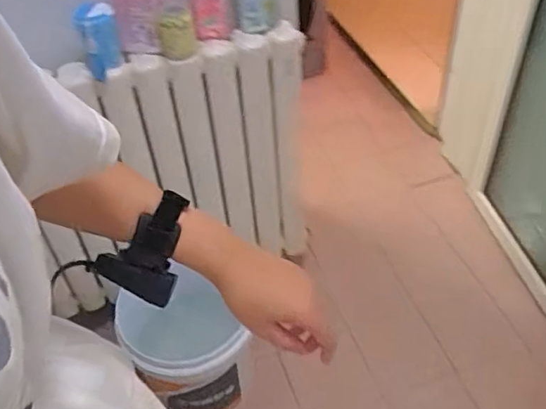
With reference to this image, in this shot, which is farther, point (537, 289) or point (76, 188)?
point (537, 289)

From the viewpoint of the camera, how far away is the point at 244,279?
0.49 metres

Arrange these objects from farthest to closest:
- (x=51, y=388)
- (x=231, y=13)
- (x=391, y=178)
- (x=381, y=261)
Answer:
1. (x=391, y=178)
2. (x=381, y=261)
3. (x=231, y=13)
4. (x=51, y=388)

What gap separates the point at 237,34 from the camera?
1061 mm

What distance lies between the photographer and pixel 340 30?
2.29 meters

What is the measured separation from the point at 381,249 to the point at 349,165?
0.35m

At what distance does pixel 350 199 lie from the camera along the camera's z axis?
183.1 centimetres

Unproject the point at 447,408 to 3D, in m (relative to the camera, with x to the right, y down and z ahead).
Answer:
(0.409, 0.475, 1.355)

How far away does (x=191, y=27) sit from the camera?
98.0 centimetres

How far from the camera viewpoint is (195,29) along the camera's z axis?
1043mm

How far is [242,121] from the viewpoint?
1.12 m

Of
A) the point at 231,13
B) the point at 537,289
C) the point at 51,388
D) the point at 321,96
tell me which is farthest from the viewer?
the point at 321,96

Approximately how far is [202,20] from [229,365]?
69.3 cm

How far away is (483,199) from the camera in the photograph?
1657 mm

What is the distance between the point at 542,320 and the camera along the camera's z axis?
1.43 meters

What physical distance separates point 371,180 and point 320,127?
29.9 centimetres

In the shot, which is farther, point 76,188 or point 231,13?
point 231,13

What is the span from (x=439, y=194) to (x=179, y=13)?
1.12 m

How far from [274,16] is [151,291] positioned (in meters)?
0.73

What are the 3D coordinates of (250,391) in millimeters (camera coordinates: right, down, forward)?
(-53, 437, 1349)

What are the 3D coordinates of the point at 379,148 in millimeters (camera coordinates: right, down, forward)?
(364, -195, 1917)

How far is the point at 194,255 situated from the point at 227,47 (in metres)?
0.67

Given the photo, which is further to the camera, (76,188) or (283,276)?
(283,276)
